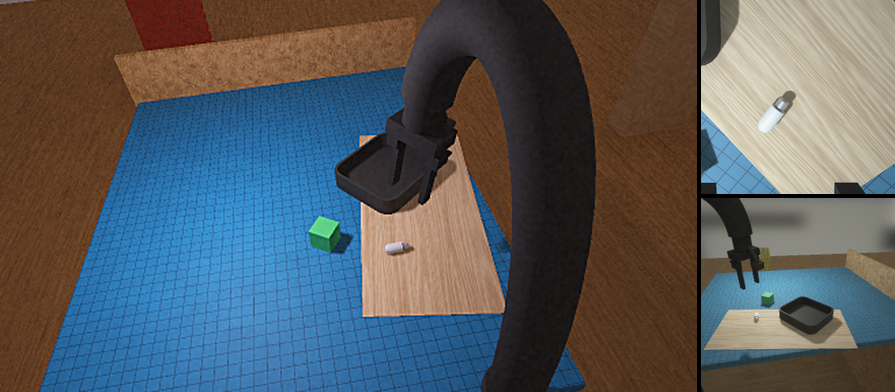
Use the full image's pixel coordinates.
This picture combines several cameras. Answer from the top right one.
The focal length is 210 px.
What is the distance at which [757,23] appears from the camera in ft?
0.797

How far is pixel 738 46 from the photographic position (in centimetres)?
24.8

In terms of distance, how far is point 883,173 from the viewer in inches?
11.44

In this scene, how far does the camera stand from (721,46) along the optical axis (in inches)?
9.75

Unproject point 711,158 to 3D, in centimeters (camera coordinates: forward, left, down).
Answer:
(28.3, 12.3, 8.7)

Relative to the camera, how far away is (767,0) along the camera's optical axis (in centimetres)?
23.8

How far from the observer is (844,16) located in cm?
24.4

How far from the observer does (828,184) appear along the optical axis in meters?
0.292

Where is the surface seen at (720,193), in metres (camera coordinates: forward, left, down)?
(0.295, 0.114, 0.140)

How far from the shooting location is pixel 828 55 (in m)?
0.254
